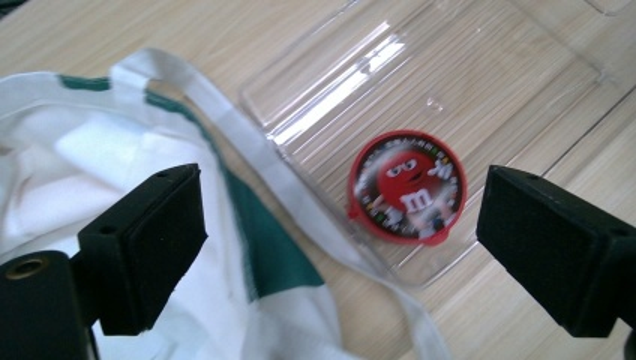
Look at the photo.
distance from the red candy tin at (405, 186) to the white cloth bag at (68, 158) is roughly 9 inches
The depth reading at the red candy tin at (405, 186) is 7 inches.
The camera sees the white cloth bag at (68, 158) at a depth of 9 inches.
